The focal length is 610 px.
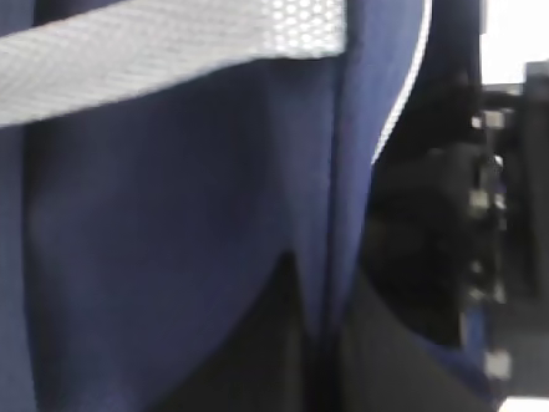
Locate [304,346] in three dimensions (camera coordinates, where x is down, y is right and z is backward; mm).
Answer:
(20, 4, -88)

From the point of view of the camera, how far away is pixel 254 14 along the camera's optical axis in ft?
0.302

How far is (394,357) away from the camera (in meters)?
0.082

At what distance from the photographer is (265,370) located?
3.07 inches

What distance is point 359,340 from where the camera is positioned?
0.283ft

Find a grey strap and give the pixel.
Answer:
[133,49]

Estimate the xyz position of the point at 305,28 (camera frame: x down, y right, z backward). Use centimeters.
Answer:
(-2.7, 0.5, -9.2)

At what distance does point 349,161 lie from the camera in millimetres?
93

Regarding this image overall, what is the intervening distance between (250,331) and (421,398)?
0.026m

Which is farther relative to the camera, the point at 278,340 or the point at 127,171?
the point at 127,171

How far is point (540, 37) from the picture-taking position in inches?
15.52

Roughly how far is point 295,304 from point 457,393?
3.0 centimetres

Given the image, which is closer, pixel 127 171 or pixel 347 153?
pixel 347 153

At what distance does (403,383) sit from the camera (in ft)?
0.247

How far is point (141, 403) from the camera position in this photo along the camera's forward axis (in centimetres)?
13.7

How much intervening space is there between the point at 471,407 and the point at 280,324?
0.030 metres
